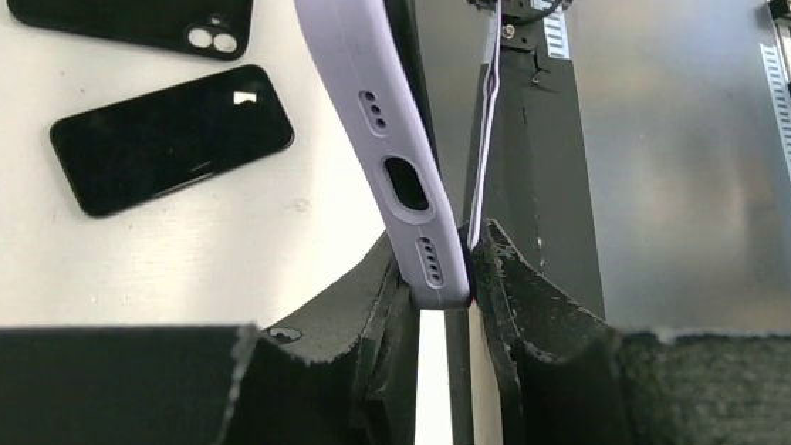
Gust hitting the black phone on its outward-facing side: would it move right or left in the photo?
right
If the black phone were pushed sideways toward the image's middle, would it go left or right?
right
